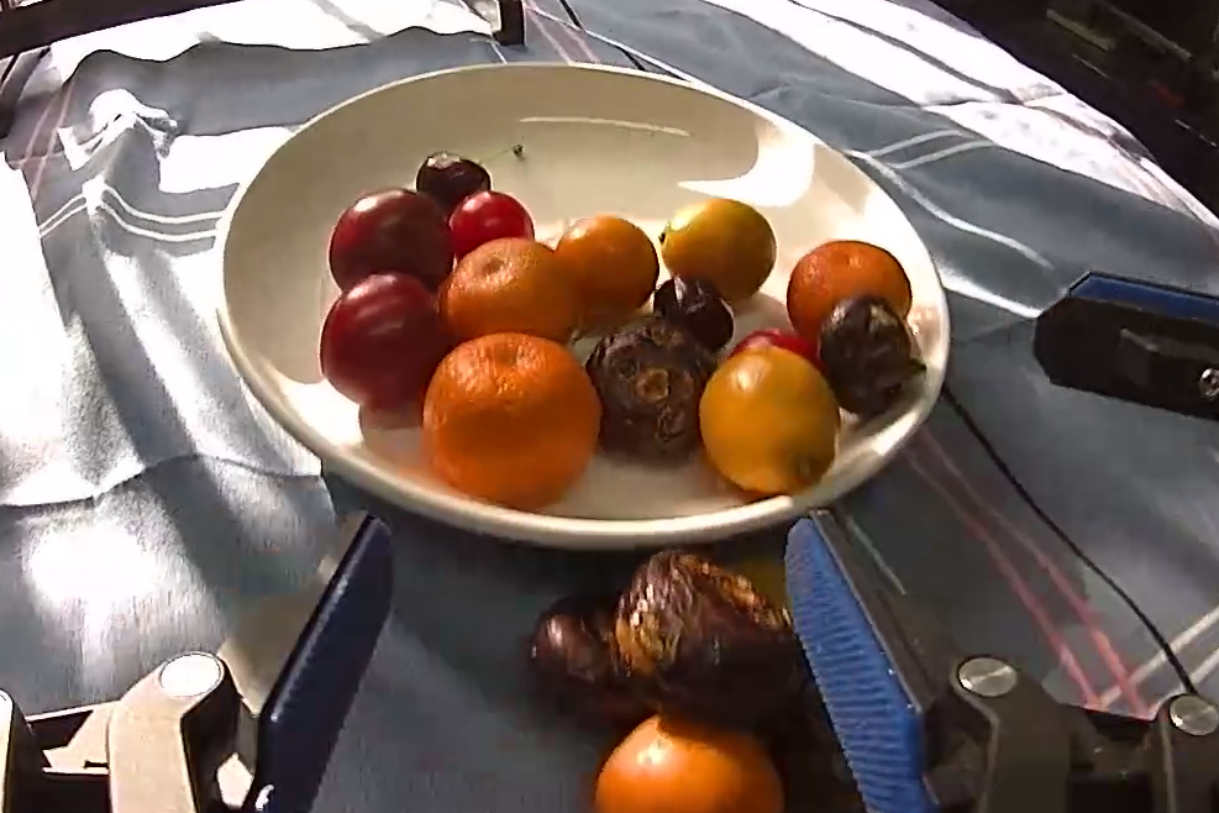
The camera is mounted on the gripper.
> Depth to the white oval plate, please. Answer in millimetres.
It's about 347 mm away.
> Not the length, the width: how wide is the yellow-brown round fruit at (770,421) (millimetres)?
About 36 mm.
